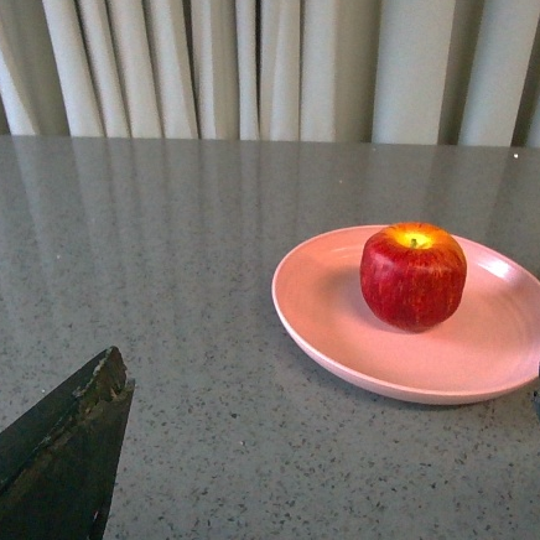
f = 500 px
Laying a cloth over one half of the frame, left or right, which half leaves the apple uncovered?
left

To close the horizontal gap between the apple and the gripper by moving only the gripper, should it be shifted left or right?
right

